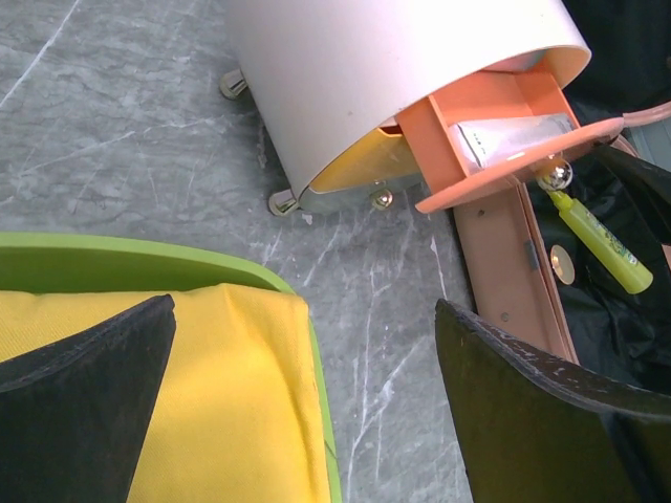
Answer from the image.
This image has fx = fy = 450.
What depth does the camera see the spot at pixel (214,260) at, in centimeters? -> It's roughly 28.8 cm from the lens.
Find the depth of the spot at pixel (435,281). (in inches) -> Roughly 20.9 in.
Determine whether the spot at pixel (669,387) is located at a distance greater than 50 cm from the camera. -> Yes
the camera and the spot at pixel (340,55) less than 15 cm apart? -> No
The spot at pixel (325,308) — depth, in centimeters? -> About 42.7 cm.
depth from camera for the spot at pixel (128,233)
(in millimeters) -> That's 342 mm.
